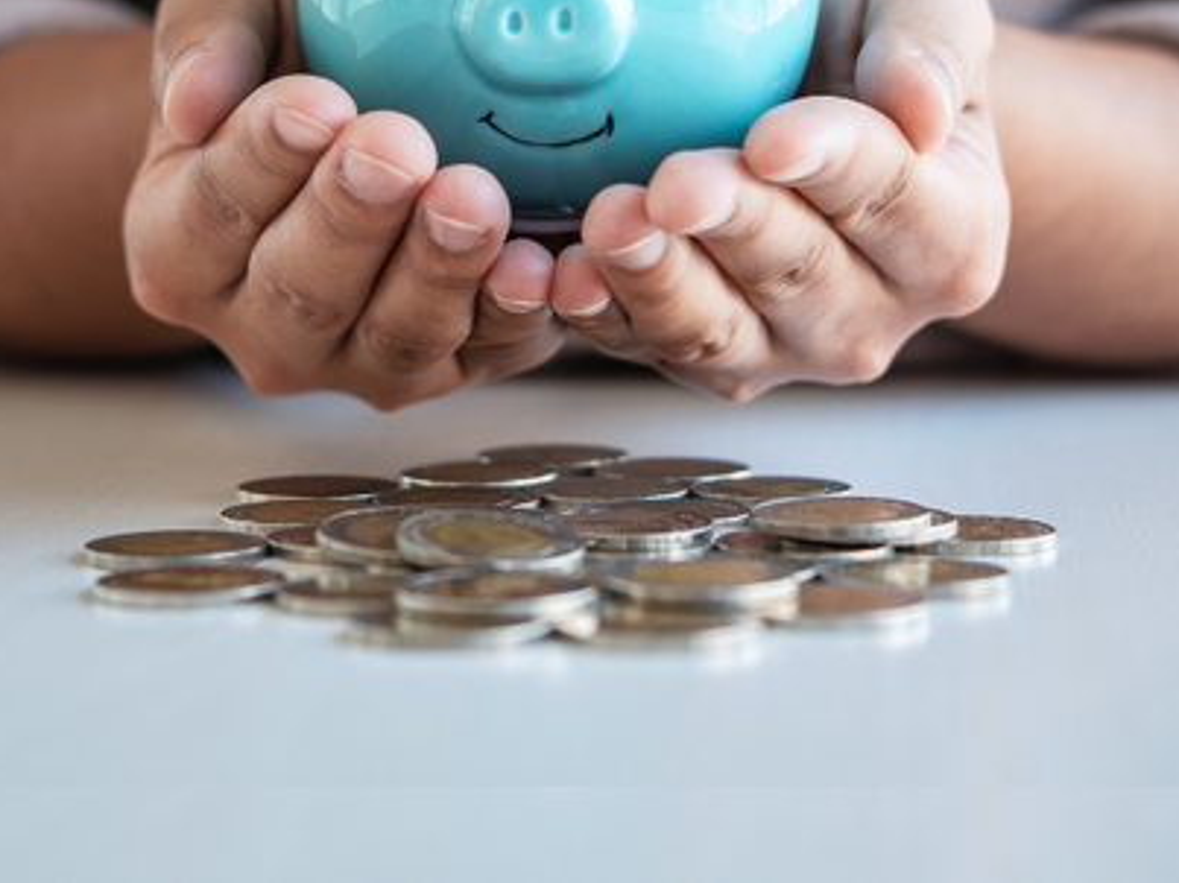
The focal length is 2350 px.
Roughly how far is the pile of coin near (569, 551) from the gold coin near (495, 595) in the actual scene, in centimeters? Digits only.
1.8
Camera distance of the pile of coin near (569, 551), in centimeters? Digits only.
32.3
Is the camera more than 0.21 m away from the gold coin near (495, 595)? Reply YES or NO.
YES
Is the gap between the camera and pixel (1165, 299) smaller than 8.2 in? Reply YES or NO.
NO
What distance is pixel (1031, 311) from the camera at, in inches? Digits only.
19.2
